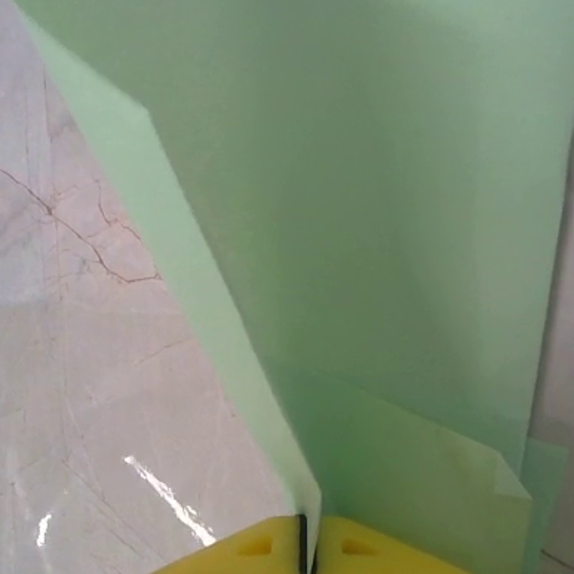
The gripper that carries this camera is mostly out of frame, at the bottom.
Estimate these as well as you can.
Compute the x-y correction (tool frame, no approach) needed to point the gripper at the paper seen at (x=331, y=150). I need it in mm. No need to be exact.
3 mm to the right and 57 mm up
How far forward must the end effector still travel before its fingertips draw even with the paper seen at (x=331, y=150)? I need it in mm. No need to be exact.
27 mm
